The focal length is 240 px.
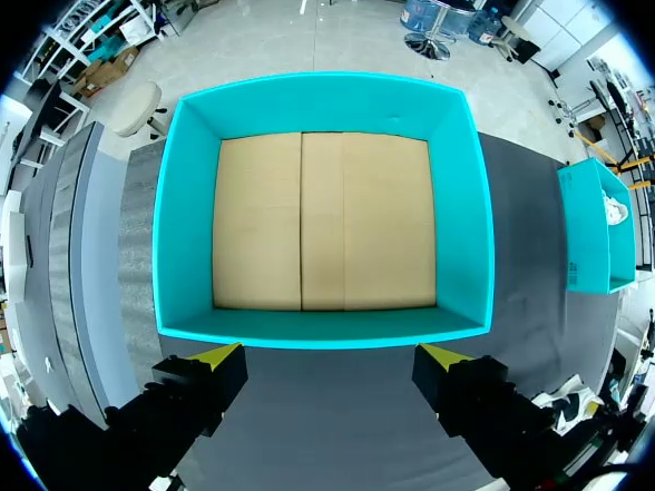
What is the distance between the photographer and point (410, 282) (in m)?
0.335

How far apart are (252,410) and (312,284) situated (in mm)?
263

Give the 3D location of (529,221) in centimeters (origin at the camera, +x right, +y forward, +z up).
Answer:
(41.0, 34.6, 5.7)

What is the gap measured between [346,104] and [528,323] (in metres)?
0.525

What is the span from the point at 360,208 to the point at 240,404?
0.397 metres

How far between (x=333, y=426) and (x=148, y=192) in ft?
1.850

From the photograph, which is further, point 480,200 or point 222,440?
point 222,440

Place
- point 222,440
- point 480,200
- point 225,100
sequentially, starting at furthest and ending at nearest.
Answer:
point 222,440 > point 225,100 > point 480,200

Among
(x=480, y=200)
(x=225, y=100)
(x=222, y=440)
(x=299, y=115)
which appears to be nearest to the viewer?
(x=480, y=200)

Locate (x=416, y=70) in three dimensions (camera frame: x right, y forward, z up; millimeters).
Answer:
(186, 377, 380)

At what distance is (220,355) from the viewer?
82 mm

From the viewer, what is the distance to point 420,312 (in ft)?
0.993

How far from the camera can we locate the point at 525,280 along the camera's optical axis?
339mm

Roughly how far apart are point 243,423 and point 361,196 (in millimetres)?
458

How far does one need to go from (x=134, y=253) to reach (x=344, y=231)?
0.410m

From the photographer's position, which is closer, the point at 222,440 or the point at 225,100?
the point at 225,100

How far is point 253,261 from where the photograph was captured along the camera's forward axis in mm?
339

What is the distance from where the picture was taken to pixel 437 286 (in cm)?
33.1

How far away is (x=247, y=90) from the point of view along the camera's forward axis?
9.26 inches

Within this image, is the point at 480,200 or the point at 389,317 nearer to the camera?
the point at 480,200

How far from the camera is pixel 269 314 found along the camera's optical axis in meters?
0.310

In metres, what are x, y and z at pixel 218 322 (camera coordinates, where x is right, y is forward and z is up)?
(-0.133, 0.255, -0.092)

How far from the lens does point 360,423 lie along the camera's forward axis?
32.7 centimetres
